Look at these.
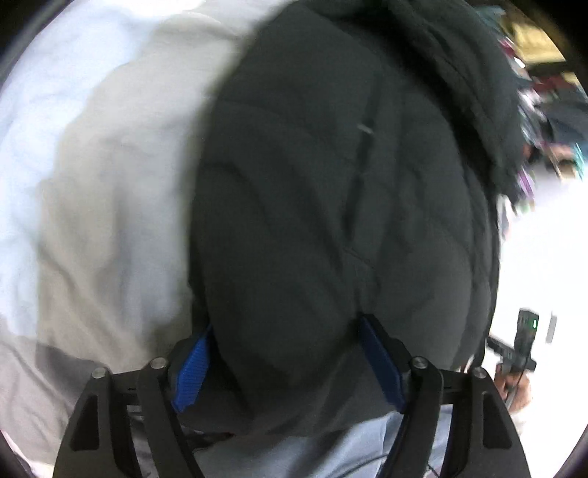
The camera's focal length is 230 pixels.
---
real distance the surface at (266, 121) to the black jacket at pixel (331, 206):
5 cm
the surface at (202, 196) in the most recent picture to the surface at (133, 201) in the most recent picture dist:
4 cm
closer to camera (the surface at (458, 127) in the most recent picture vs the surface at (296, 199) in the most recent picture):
The surface at (296, 199) in the most recent picture
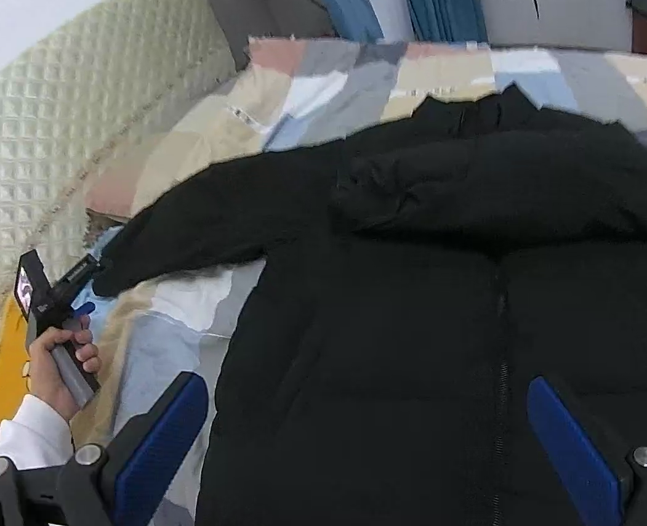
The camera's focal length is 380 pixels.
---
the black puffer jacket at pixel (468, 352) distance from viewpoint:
32 cm
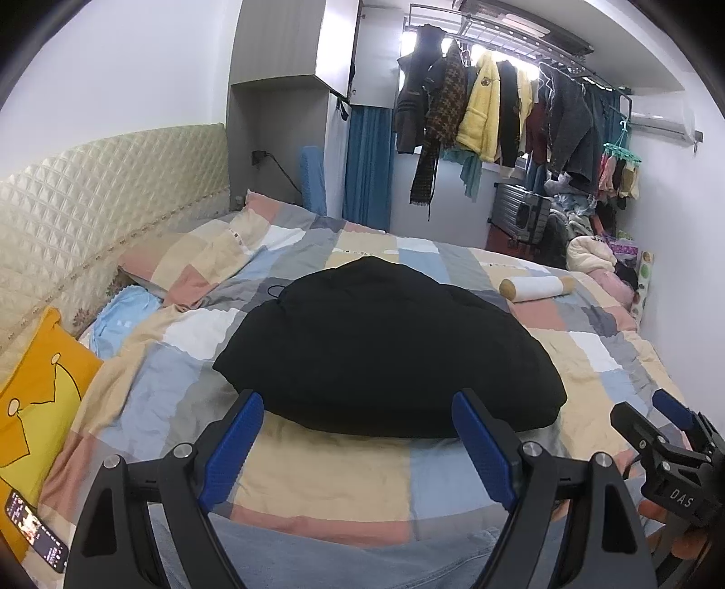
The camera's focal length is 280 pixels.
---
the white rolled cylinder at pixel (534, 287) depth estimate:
78 cm
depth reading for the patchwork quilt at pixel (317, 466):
35 cm
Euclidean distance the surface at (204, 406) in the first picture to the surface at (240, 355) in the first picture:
4 cm
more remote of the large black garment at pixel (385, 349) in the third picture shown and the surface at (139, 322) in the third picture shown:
The surface at (139, 322) in the third picture shown
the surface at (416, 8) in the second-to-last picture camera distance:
180 cm
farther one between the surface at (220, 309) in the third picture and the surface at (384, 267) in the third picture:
The surface at (220, 309) in the third picture
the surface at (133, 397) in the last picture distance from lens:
38 cm
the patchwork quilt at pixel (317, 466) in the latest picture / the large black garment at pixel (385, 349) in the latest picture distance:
19 cm
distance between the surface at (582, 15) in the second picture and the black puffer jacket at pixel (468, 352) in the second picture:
242 cm
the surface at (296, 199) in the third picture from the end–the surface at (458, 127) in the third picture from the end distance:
31 cm
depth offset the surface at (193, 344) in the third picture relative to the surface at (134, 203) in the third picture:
-14 cm
